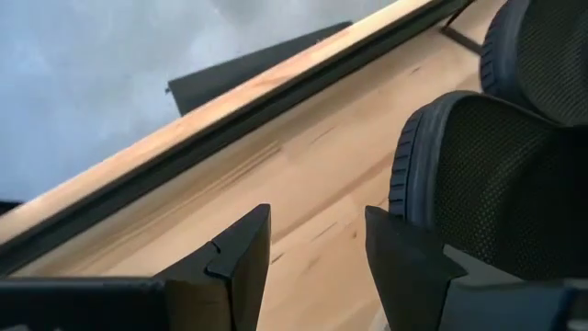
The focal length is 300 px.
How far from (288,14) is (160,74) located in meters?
0.57

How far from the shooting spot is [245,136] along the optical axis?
272 mm

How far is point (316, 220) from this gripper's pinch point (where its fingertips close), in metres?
0.16

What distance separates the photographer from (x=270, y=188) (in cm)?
26.8

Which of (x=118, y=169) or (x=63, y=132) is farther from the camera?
(x=63, y=132)

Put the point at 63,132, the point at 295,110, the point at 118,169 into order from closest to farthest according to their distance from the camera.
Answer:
the point at 118,169 → the point at 295,110 → the point at 63,132

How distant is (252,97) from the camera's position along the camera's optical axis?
0.870 feet

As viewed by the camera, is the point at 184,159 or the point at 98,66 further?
the point at 98,66

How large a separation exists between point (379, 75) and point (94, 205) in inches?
11.26

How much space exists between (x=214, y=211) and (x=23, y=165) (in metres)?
1.16

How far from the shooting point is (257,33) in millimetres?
1201

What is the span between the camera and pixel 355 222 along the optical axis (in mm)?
271

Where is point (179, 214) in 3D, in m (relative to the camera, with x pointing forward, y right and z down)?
(0.256, -0.100, 0.040)

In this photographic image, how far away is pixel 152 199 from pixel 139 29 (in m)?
1.17

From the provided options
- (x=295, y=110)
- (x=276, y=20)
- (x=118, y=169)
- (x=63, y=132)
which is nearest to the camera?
(x=118, y=169)

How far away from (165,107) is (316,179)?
100.1 centimetres

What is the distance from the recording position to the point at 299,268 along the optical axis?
0.26 metres

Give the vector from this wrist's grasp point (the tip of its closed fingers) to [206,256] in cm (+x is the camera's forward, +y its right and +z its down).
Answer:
(-4.3, -3.0, 0.1)

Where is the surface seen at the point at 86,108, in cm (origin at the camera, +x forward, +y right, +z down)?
(107.6, -76.3, -21.6)

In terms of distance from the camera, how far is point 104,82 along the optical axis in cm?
109.9

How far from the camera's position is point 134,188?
24.9 cm

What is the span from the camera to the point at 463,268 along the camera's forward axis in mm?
62

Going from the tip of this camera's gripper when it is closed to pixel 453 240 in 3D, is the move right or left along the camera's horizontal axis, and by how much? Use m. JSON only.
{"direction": "right", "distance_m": 0.042}

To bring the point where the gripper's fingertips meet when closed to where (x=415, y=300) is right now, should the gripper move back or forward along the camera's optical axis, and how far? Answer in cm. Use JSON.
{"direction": "back", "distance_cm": 3.9}

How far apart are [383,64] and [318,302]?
0.780 ft

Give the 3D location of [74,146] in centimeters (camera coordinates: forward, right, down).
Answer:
(104.4, -78.3, -7.7)

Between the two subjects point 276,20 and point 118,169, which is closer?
point 118,169
